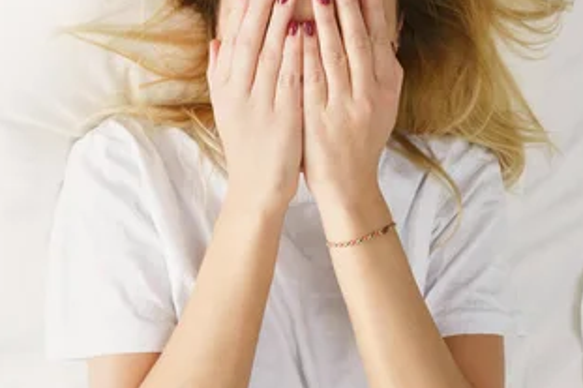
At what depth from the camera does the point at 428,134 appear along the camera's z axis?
1.13 metres

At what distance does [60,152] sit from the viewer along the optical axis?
112 centimetres

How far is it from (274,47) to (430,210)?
0.91 feet

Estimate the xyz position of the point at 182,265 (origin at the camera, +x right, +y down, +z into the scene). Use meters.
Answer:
(-0.10, 0.06, 1.03)

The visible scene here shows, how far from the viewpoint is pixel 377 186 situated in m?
0.99

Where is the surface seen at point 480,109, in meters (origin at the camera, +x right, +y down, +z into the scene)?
(0.19, -0.09, 1.15)

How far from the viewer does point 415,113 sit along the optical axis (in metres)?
1.13

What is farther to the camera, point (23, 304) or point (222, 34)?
point (23, 304)

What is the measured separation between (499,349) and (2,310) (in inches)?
18.8

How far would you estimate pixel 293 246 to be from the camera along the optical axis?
1.08 meters

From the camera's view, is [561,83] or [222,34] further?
[561,83]

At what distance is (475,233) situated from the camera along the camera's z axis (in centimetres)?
110

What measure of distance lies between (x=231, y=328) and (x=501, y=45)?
1.52ft

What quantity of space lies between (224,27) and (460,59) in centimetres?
27

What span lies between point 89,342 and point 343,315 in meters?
0.24

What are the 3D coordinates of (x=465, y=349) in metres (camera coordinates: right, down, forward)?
(0.16, 0.14, 1.07)

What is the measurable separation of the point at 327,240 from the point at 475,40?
0.25 meters

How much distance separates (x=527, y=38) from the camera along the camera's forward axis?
47.9 inches

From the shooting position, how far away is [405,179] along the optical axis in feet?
3.59

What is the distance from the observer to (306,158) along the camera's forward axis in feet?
3.15
